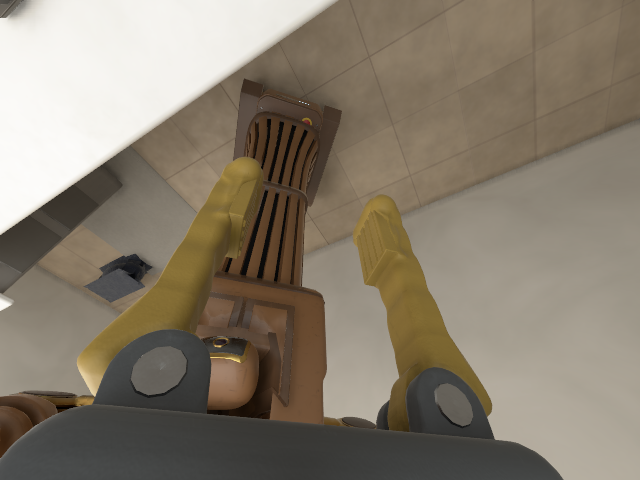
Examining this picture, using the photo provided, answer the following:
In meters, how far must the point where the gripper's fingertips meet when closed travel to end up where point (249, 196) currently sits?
0.038

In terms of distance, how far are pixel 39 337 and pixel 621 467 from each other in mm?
2969

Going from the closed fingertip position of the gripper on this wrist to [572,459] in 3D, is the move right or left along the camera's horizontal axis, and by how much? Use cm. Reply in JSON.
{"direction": "right", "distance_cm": 69.5}

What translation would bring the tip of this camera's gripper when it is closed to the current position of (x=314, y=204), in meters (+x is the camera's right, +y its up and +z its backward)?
(-0.031, 0.207, -1.579)

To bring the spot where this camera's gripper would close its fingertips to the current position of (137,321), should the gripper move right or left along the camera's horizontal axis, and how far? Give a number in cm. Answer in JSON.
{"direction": "left", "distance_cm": 3.5}

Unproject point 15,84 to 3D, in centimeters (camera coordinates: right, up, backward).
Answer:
(-59.7, 30.5, -53.2)

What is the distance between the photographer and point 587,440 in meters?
0.752

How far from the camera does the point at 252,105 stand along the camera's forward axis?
122.4cm

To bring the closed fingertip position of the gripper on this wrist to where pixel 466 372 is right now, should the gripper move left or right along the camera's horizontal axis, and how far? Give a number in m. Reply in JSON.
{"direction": "right", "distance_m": 0.044}

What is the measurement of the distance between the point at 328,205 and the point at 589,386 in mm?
1353

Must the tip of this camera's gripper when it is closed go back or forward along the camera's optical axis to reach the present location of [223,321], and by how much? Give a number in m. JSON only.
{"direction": "forward", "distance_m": 0.328}

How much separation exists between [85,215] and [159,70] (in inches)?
46.85

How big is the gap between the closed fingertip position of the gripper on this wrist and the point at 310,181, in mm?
1259

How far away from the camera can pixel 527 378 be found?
35.61 inches

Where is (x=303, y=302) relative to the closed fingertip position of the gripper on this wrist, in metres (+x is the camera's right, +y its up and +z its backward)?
(-0.030, -0.145, -0.420)

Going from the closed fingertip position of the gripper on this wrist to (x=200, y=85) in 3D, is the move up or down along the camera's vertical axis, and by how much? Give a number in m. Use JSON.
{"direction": "up", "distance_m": 0.288}

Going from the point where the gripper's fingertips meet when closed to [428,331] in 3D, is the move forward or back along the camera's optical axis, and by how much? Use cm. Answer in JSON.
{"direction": "back", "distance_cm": 5.3}

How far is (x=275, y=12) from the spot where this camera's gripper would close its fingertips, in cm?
50.6

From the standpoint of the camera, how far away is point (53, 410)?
0.342 meters

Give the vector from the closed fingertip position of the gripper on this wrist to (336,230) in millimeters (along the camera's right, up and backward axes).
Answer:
(117, 47, -1715)
